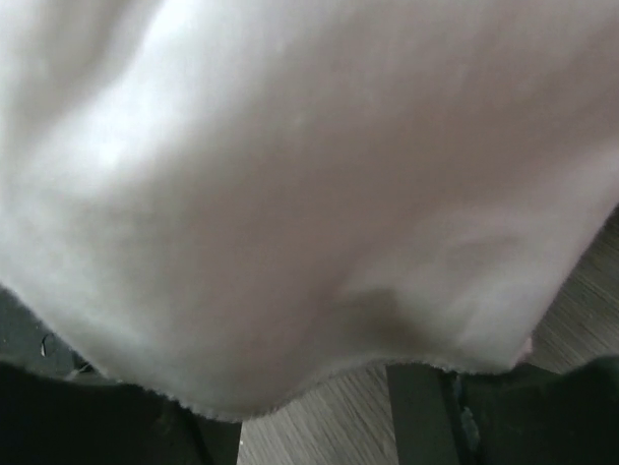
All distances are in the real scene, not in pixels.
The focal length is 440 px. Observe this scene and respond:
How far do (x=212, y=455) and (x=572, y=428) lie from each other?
0.073 metres

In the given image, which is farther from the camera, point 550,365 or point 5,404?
point 550,365

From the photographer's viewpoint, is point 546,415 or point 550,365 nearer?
point 546,415

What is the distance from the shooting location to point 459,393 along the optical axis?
6.0cm

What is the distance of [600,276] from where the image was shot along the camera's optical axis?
0.632 feet

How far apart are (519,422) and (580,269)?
181 mm

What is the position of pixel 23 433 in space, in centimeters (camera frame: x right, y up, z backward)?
(-2.5, -1.8, -3.9)

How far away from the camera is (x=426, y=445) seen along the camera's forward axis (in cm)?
7.9

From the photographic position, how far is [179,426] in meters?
0.070

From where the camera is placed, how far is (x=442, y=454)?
0.226ft

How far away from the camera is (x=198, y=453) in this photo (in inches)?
3.15

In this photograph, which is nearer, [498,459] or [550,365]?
[498,459]

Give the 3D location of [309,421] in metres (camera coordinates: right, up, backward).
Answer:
(0.000, -0.085, -0.197)

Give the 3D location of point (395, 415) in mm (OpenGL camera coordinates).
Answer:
(22, -47, -112)

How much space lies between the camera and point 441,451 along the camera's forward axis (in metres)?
0.070

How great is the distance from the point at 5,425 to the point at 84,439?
0.044 feet

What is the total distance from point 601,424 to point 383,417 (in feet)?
0.544

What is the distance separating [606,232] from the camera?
20.4 cm

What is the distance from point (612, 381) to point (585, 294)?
0.611 ft

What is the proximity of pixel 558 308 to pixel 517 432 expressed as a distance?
0.166 m

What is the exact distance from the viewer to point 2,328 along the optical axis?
29.0 cm
